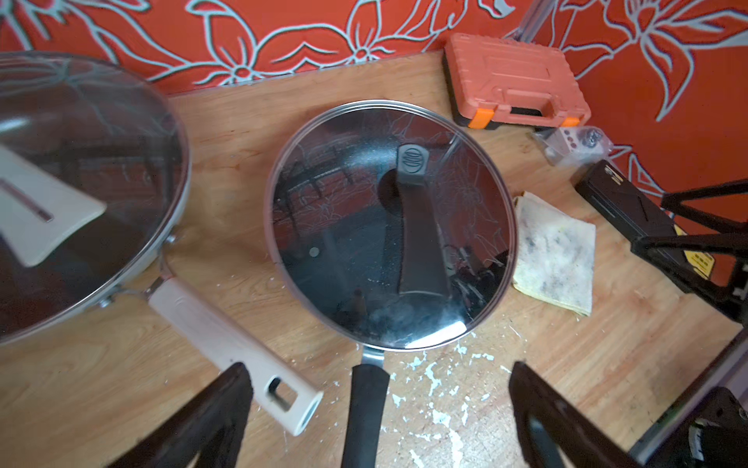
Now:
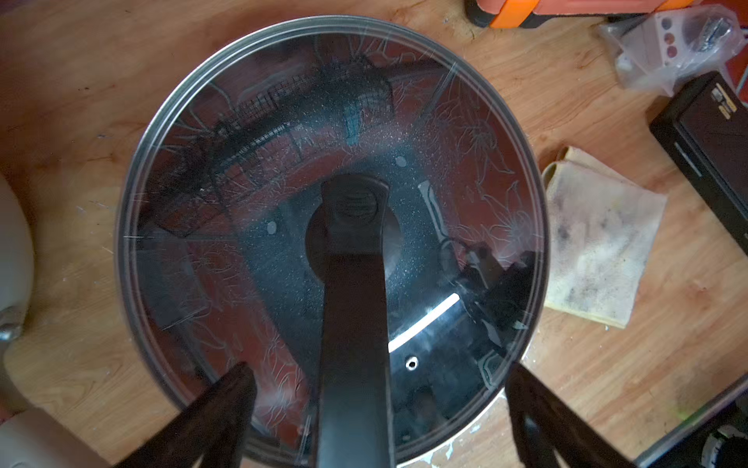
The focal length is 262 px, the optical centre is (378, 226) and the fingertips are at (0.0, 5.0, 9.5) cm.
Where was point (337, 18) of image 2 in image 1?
[392, 102]
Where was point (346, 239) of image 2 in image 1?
[407, 178]
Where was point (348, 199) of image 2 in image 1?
[407, 155]
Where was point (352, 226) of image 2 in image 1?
[409, 171]
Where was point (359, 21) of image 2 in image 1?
[402, 104]
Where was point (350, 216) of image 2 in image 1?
[408, 165]
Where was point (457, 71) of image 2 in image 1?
[460, 136]
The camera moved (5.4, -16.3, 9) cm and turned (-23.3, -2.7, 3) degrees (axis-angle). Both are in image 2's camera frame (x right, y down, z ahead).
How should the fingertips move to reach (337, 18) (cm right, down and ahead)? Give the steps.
Same point in image 1: (392, 102)
Lens distortion: small, but non-square pixels can throw off triangulation
Estimated depth ≈ 17.2 cm
Right of the camera ≈ -2.7 cm
Down from the camera ≈ -12.8 cm
From the fingertips = (right, down, depth) − fingertips = (-2.7, -12.8, 17.2) − (0.0, 5.0, 9.5) = (-2.7, -17.8, 7.7) cm
Between the fingers? no
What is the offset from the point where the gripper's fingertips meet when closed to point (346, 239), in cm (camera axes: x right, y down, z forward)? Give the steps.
Same point in image 1: (407, 178)
Lens distortion: small
Without the rotation = (407, 178) rotated by (23.3, 2.7, -3) degrees = (420, 48)
Disparity in y = 48 − 239 = -191 px
Pixels from centre = 48 − 226 = -178 px
Depth = (focal length × move down − pixels from centre × move ahead) ÷ disparity = (262 × (-16.3) − (-178) × 9) ÷ (-191) = (-4270.6 − (-1602)) ÷ (-191) = -2668.6 ÷ (-191) = 14.0 cm
Right of the camera = (x − centre x) × depth ÷ focal length = (346 − 378) × 14.0 ÷ 262 = -1.7 cm
Down from the camera = (y − centre y) × depth ÷ focal length = (239 − 226) × 14.0 ÷ 262 = 0.7 cm
From the fingertips = (right, down, depth) − fingertips = (-1.7, 0.7, 14.0) − (0.0, 5.0, 9.5) = (-1.7, -4.3, 4.5) cm
Between the fingers? no
